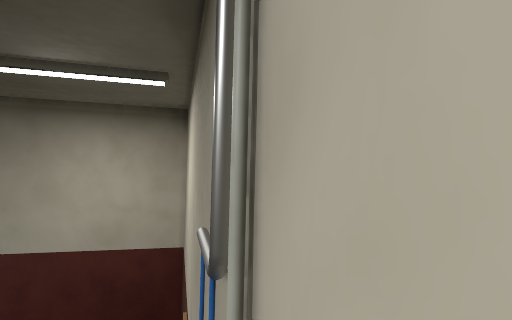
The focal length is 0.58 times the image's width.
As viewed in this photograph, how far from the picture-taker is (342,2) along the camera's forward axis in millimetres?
138

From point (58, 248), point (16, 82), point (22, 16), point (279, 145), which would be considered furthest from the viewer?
point (58, 248)

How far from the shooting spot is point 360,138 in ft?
0.40

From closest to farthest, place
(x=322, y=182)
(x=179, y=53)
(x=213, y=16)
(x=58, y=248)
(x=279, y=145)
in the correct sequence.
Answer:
(x=322, y=182) → (x=279, y=145) → (x=213, y=16) → (x=179, y=53) → (x=58, y=248)

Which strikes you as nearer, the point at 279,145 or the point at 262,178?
the point at 279,145

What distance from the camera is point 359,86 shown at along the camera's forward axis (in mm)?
122

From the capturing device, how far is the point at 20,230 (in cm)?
261.7

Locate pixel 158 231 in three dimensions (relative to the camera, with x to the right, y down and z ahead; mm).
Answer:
(-930, 682, 2895)

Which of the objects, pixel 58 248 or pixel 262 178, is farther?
pixel 58 248

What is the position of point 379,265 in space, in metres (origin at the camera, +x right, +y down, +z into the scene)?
(0.044, 0.037, 0.107)

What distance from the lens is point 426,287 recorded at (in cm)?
8.7

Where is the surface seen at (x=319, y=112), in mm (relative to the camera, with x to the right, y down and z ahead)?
(33, -25, 157)

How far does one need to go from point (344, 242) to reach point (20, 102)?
330.8 centimetres

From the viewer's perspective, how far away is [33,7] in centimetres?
112.2

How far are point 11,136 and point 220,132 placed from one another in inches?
121.60

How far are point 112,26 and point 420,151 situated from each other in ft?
4.74

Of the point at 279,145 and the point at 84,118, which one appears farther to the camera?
the point at 84,118

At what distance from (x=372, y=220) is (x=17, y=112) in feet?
10.88

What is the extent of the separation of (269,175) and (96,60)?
1775 millimetres

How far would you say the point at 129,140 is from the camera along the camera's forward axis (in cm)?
285.1

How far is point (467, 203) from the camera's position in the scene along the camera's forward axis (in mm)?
75

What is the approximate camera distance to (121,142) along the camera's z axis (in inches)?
111.54

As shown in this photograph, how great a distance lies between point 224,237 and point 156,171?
273.2cm
